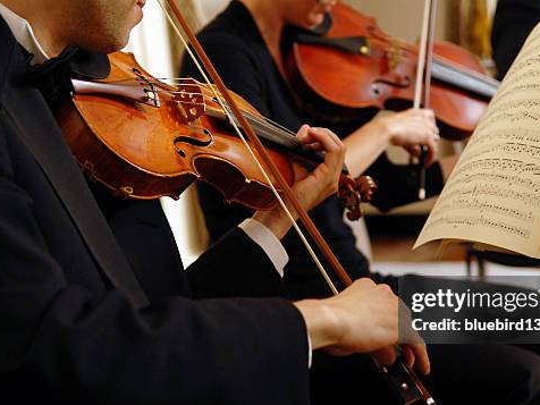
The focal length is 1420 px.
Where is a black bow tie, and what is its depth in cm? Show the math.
Location: (64, 70)
Opposite edges: (27, 81), (108, 59)
Apparent size = sqrt((108 - 27)^2 + (81 - 59)^2) = 84 px
Physical size ≈ 9.5 cm
Distance = focal length * physical size / apparent size = 1420 * 9.5 / 84 = 160.6 cm
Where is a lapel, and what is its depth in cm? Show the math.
Location: (72, 186)
Opposite edges: (15, 48), (140, 306)
Apparent size = sqrt((140 - 15)^2 + (306 - 48)^2) = 287 px
Physical size ≈ 31.0 cm
Distance = focal length * physical size / apparent size = 1420 * 31.0 / 287 = 153.4 cm
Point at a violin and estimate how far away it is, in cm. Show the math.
Location: (179, 141)
Opposite edges: (59, 109), (374, 191)
Apparent size = sqrt((374 - 59)^2 + (191 - 109)^2) = 325 px
Physical size ≈ 41.5 cm
Distance = focal length * physical size / apparent size = 1420 * 41.5 / 325 = 181.3 cm
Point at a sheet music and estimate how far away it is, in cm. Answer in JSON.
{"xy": [523, 138], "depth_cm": 172.2}
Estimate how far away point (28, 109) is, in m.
1.535
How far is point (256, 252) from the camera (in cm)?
190.7
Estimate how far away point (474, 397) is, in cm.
213.3
